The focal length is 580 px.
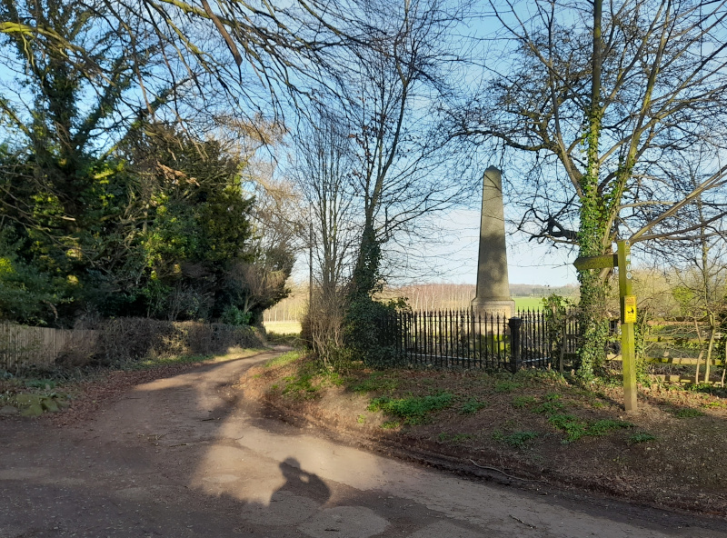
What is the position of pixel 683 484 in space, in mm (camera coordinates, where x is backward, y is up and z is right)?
(-6566, -2456, 3645)

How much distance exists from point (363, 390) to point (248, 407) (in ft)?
9.07

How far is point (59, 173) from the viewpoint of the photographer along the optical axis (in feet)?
63.2

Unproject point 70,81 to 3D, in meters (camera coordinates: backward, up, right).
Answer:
(-8.95, 2.91, -4.55)

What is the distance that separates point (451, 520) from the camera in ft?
18.9

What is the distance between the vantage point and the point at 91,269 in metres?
20.9

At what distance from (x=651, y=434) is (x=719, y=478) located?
1153 mm

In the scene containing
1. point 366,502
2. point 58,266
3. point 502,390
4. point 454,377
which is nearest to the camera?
point 366,502

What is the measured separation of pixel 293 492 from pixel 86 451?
147 inches

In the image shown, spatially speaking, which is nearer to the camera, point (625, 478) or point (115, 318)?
point (625, 478)

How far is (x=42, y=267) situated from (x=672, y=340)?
1825 cm

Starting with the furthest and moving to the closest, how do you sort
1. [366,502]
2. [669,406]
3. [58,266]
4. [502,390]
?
[58,266] → [502,390] → [669,406] → [366,502]

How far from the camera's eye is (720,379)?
11.0 metres

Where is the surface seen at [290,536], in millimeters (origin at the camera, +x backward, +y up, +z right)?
(-5160, -2393, -654)

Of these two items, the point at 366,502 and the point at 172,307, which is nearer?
the point at 366,502

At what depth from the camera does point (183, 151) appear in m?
9.27

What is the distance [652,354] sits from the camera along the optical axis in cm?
1191

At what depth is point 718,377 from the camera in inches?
434

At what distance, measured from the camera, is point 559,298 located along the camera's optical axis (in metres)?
12.5

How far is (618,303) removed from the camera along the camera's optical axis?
11625 mm

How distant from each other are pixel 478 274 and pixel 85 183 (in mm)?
13632

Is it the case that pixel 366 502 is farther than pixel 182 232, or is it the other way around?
pixel 182 232

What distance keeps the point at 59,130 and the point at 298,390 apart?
7302mm
